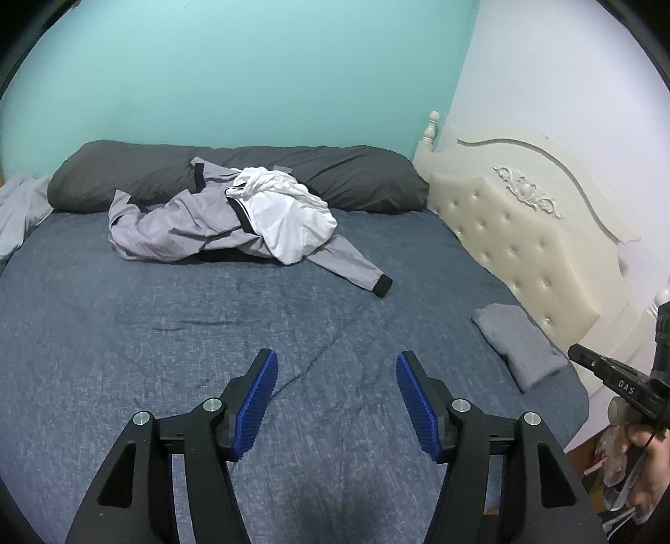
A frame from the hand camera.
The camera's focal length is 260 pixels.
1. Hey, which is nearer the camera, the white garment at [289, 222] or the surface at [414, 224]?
The white garment at [289, 222].
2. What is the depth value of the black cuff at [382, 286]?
About 0.690 metres.
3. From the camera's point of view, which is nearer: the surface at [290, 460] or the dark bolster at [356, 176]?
The surface at [290, 460].
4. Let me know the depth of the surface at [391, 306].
About 0.668 metres.
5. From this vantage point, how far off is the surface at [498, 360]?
About 0.566 metres.
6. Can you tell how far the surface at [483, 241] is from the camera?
About 0.927 metres.
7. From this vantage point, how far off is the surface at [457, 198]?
About 1.026 metres.
